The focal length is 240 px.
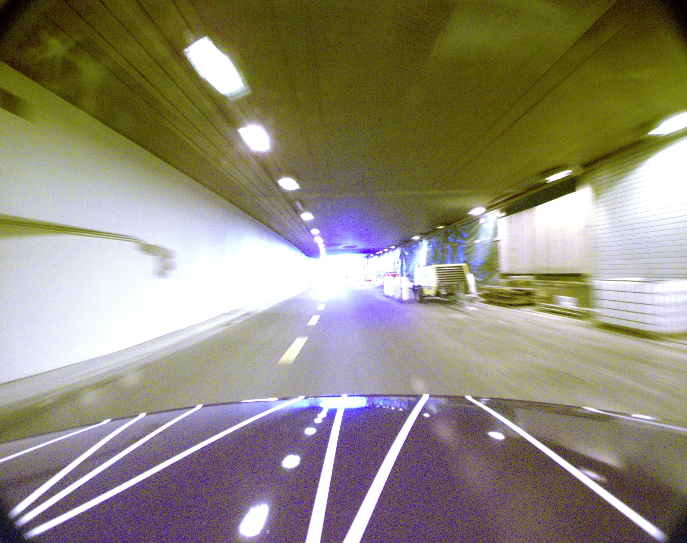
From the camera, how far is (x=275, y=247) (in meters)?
16.4

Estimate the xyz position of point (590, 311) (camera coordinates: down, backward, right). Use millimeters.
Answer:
(1077, -7024, 7144)

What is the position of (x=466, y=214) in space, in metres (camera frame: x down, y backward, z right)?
(-3.15, -12.63, 6.34)

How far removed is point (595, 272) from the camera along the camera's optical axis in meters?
6.94

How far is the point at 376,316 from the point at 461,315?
2.85m

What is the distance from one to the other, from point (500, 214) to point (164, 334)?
1329 centimetres

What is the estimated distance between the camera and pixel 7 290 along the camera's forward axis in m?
3.47

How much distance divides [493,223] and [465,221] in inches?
98.1

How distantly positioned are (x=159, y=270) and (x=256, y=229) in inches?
292

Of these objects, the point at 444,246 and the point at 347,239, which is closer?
the point at 444,246

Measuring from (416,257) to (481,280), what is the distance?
34.2 feet

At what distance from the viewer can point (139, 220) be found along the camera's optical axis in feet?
17.4

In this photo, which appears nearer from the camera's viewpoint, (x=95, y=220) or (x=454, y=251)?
(x=95, y=220)

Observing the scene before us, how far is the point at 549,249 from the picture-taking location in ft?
27.4

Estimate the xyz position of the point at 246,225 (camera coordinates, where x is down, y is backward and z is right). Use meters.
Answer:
(-2.27, -11.25, -4.61)

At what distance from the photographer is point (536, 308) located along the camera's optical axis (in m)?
8.59

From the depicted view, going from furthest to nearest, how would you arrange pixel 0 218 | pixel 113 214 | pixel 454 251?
1. pixel 454 251
2. pixel 113 214
3. pixel 0 218

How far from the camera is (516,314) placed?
792cm

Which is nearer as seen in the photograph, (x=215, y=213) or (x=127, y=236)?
(x=127, y=236)

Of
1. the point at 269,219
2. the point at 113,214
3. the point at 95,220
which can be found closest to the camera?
the point at 95,220

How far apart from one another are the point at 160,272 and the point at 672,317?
35.3 ft

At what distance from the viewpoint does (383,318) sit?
8.27 m

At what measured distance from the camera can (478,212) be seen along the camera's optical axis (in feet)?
38.1
